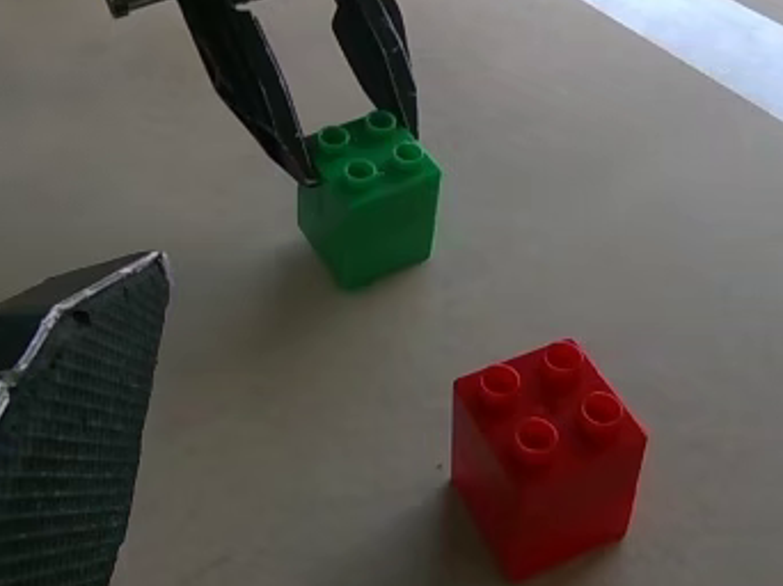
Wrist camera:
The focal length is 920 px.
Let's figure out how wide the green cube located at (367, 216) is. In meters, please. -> about 0.046 m
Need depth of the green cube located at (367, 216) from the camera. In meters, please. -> about 0.253 m
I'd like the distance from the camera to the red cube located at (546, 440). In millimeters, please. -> about 184 mm
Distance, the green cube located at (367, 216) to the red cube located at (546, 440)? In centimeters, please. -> about 9.0 cm
